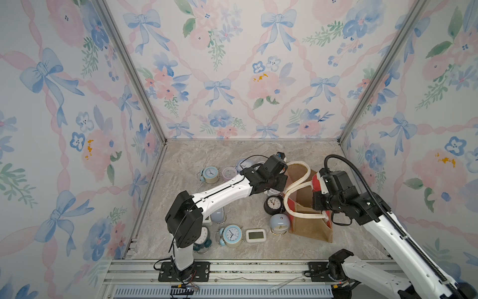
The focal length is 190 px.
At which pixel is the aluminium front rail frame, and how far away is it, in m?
(229, 273), 0.764 m
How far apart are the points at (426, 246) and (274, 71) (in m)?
0.954
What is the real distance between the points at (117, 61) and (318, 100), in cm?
101.0
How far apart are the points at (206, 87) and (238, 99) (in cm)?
18.6
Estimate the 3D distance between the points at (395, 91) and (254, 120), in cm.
69.7
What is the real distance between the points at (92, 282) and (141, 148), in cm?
61.2
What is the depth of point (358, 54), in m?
0.859
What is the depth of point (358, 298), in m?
0.708
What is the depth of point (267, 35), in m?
0.812
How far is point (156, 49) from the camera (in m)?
0.844
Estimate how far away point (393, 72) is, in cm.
84.8
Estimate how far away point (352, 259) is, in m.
0.650
